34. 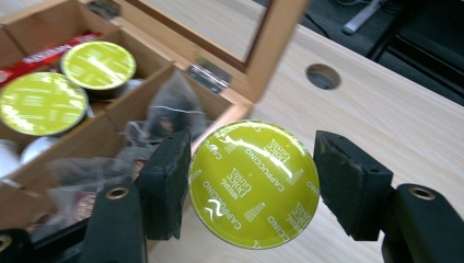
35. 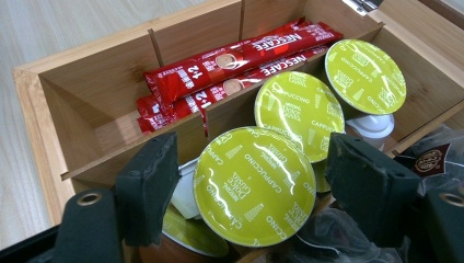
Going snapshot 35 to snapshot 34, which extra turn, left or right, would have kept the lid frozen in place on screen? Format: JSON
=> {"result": "left"}
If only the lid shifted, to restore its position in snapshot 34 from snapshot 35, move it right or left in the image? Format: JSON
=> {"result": "left"}
